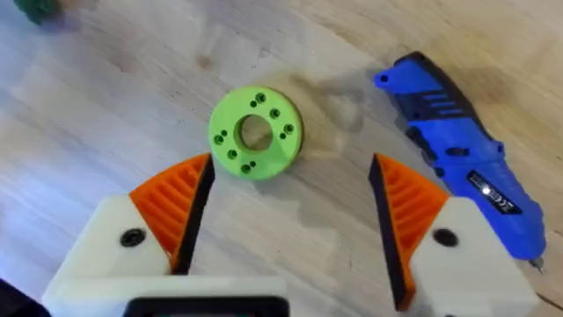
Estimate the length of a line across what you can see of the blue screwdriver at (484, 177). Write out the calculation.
True size ≈ 18.5 cm
Edge pixels: (394, 65), (543, 250)
Size in pixels = sqrt((543 - 394)^2 + (250 - 65)^2) = 238 px
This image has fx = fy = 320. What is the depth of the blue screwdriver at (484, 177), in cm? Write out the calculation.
Distance from the camera = focal length * true size / size in pixels = 320 * 18.5 / 238 = 24.9 cm
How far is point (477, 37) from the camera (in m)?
0.28
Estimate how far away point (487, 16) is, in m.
0.28
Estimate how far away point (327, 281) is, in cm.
34.0
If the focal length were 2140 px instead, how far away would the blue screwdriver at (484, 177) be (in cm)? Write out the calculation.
Distance from the camera = focal length * true size / size in pixels = 2140 * 18.5 / 238 = 166.3 cm
